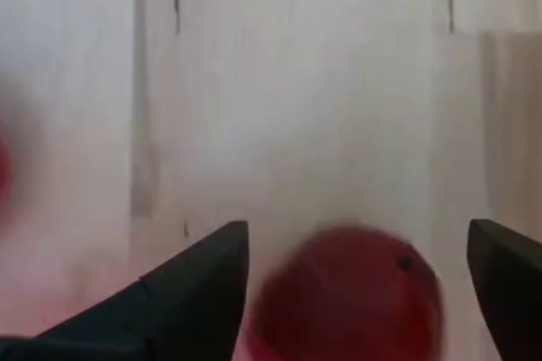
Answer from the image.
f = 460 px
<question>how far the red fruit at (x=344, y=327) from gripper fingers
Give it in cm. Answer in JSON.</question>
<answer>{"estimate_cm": 2.6}</answer>
